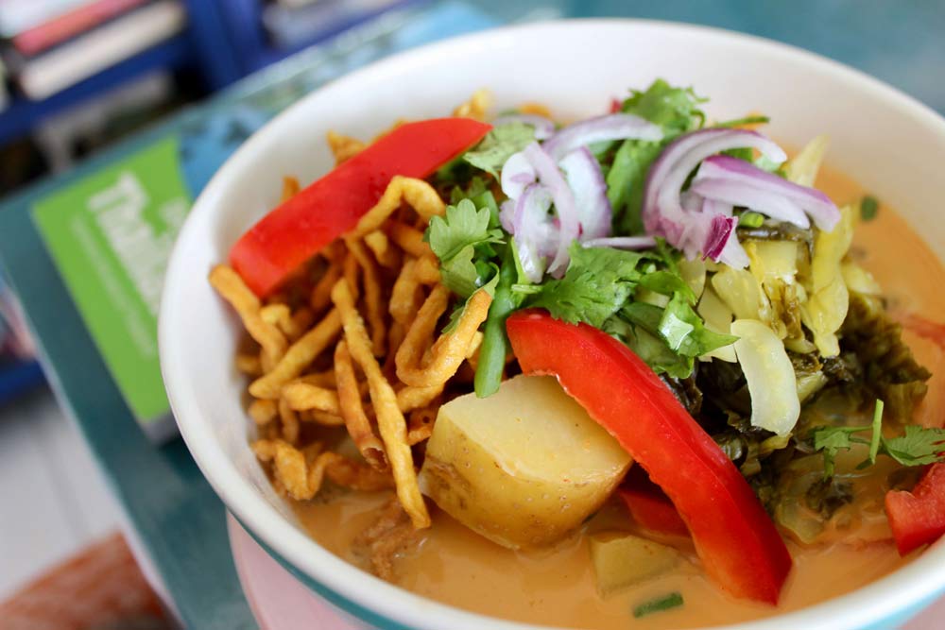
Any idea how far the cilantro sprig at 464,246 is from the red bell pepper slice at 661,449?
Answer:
6 cm.
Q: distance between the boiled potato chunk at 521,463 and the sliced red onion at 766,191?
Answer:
9 cm.
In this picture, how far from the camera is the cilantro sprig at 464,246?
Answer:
27 cm.
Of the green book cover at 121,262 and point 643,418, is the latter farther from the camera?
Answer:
No.
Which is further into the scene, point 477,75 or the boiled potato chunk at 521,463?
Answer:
Point 477,75.
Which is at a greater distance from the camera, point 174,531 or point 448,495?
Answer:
Point 174,531.
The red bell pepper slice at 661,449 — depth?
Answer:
26 cm.
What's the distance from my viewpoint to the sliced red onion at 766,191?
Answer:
29 cm.
